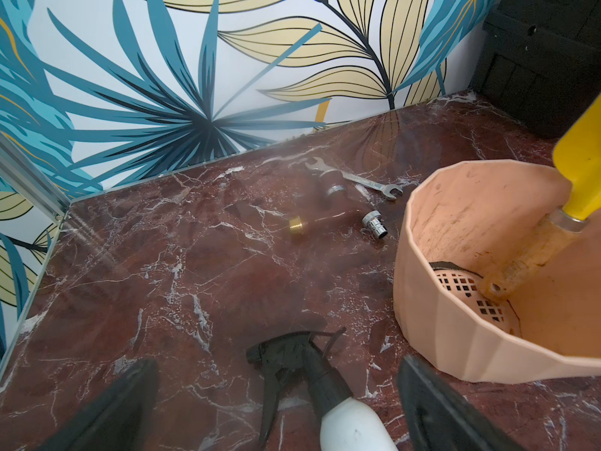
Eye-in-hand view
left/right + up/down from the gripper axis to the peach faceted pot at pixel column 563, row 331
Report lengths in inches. 8.3 inches to the right, then 2.4 inches down
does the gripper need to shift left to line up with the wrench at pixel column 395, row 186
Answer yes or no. no
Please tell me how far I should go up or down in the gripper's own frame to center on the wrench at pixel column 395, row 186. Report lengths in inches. 1.0 inches down
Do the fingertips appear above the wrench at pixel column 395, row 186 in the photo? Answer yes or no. no
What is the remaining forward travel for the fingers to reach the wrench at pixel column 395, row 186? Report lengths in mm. 270 millimetres
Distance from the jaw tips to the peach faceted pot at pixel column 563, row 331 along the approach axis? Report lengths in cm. 6.8 centimetres
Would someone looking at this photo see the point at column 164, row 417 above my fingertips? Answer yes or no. no
